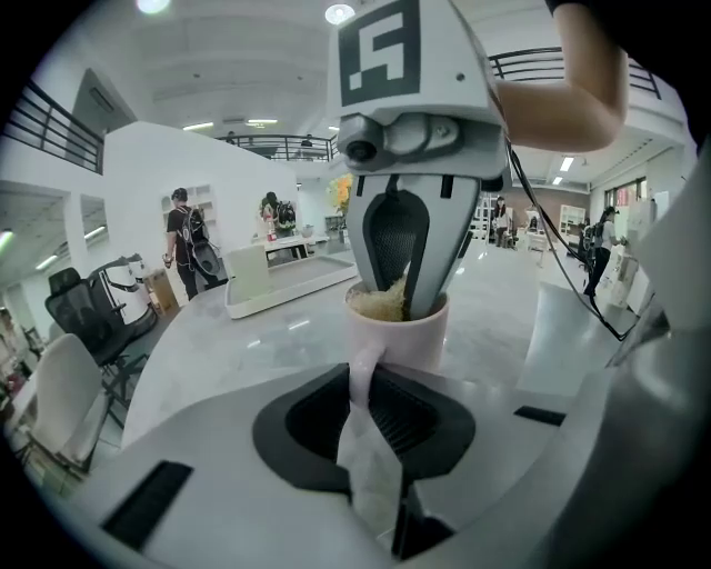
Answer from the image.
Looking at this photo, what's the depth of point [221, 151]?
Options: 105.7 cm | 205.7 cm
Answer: 205.7 cm
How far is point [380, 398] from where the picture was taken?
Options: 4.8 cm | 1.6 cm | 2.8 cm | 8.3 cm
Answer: 8.3 cm
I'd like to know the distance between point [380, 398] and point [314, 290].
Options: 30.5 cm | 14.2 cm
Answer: 30.5 cm
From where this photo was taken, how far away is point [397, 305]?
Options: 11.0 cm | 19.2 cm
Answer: 11.0 cm
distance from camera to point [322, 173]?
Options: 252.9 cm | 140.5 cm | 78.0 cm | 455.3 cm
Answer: 455.3 cm
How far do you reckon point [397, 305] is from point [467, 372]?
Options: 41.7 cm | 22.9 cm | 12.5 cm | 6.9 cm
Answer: 12.5 cm
